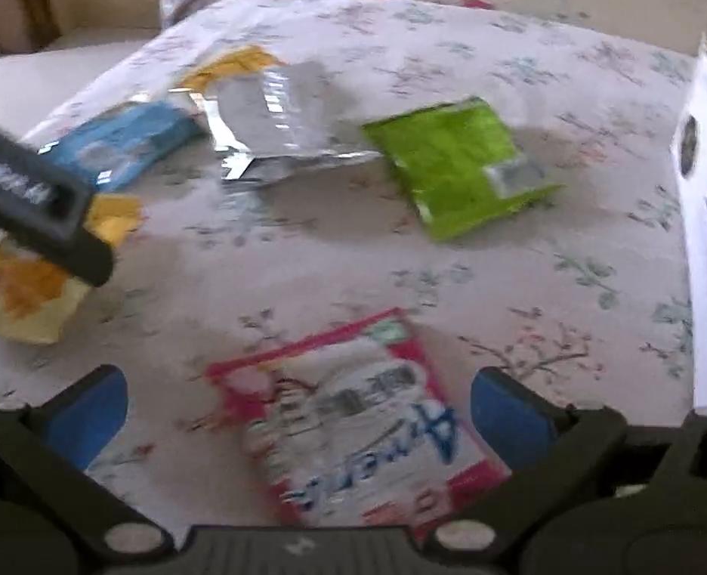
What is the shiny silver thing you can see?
It looks like a foil packet.

Estimate the camera's range to the surface at (662, 379).
19.0cm

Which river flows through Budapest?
The Danube

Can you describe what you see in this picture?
Several colourful packets lie on a pale, flower-patterned cloth, with dark gripper parts with blue pads in the foreground.

I want to know how far the surface at (134, 244) is from the camera.
24.3cm

Estimate how far from the lens the surface at (286, 228) is.
24.7cm

Taking the pink packet at (352, 420) as the closer one, how much farther is the surface at (71, 93)?
75.5cm

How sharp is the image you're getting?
It's rather soft and blurry, so small print is hard to read.

